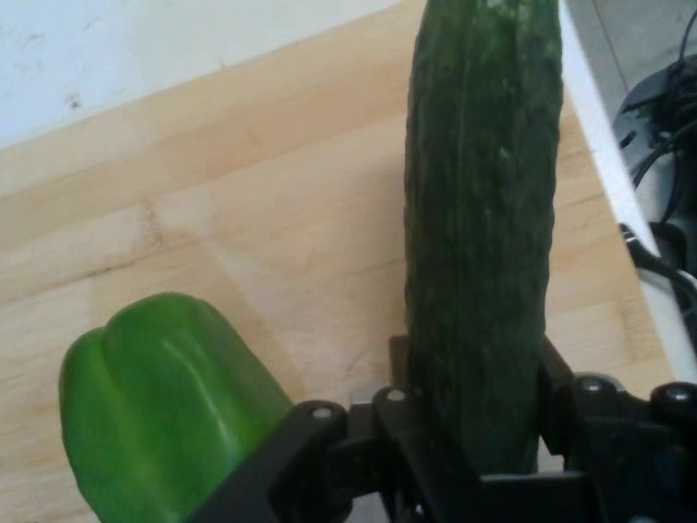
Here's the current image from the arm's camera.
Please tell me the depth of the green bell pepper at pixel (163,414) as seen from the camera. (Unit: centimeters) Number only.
20.9
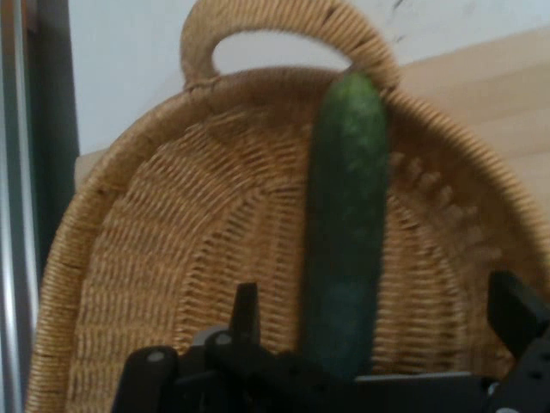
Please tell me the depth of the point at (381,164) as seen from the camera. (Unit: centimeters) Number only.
22.6
